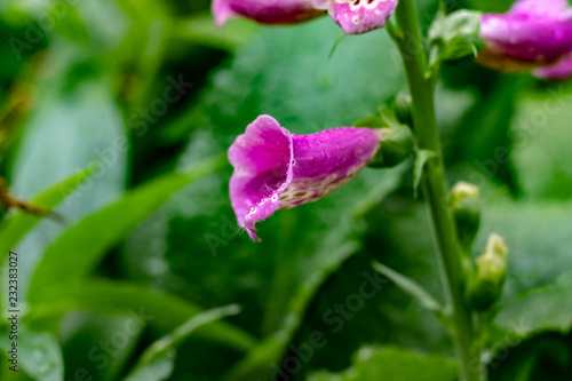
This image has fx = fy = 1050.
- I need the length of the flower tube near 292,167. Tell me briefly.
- It comes to about 4.3 centimeters.
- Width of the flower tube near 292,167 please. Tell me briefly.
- Around 2.5 centimeters across.
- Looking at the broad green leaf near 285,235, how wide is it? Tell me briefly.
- It's about 8.3 centimeters across.
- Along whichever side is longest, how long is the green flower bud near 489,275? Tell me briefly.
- I make the green flower bud near 489,275 about 2.3 centimeters.
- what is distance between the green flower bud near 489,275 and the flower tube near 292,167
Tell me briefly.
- It's about 7.4 centimeters.
